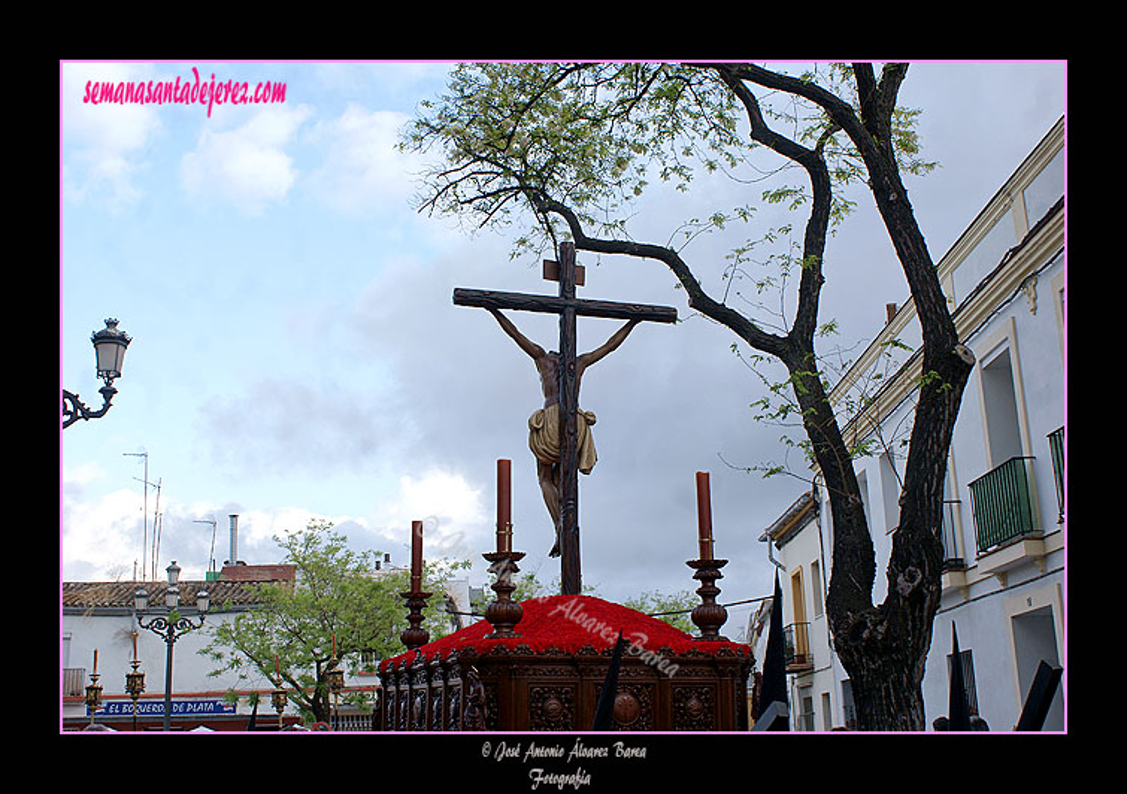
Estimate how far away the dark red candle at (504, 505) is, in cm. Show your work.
Opposite edges: (504, 458), (504, 552)
Physical span ≈ 39.7 cm
Span in pixels = 552 − 458 = 94 px
Focal length ≈ 1060 px
Distance from the camera = focal length × physical span ÷ span in pixels = 1060 × 39.7 ÷ 94 = 447.7 cm
